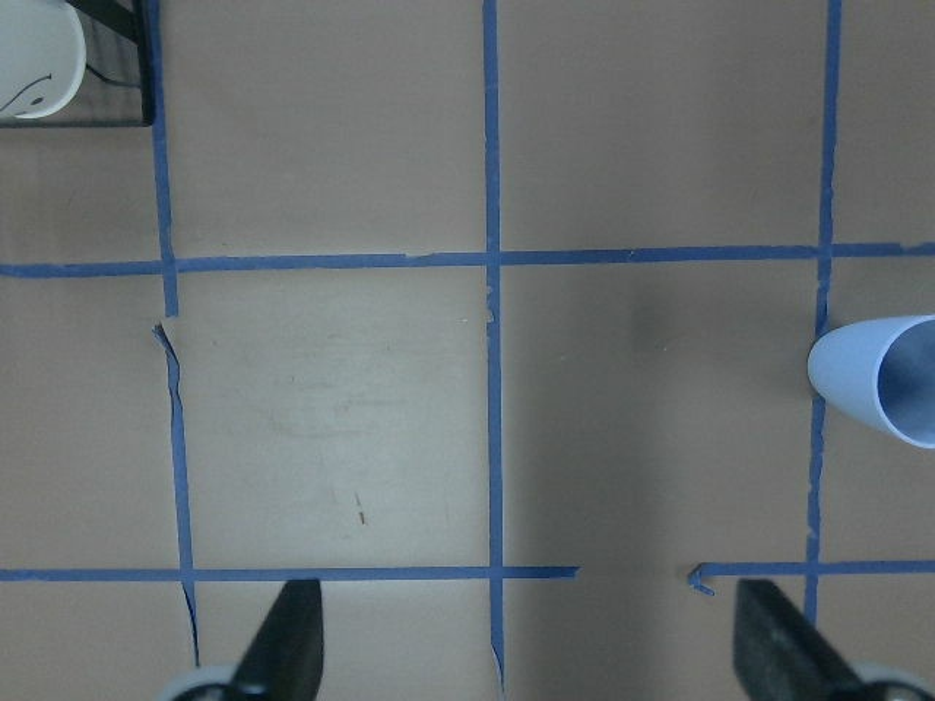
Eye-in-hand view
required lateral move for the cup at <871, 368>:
right
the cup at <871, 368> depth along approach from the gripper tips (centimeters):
24.1
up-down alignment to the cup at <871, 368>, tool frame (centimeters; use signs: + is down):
-2.1
